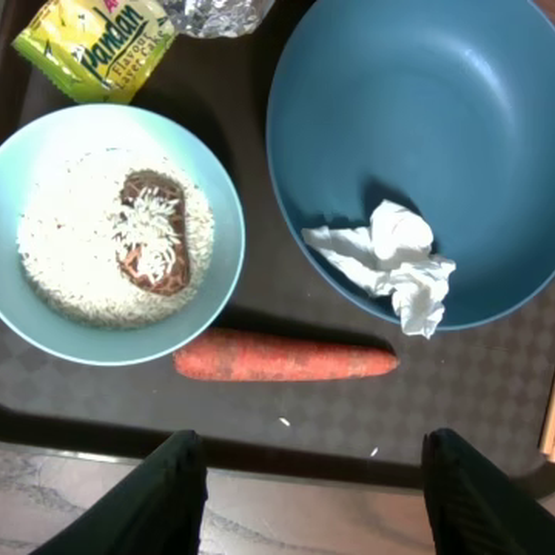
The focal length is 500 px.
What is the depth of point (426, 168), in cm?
32.0
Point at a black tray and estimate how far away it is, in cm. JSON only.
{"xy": [330, 430], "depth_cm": 31.3}
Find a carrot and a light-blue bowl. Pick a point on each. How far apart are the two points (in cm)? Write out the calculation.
Carrot: at (230, 355), depth ≈ 26.5 cm
Light-blue bowl: at (90, 128), depth ≈ 24.1 cm
Gap across the image ≈ 13.0 cm
Depth gap = 26.5 − 24.1 = 2.4 cm
Total distance = √(gap across the image² + depth gap²) = √(13.0² + 2.4²) = 13.2 cm
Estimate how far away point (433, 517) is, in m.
0.090
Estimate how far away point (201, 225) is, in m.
0.269
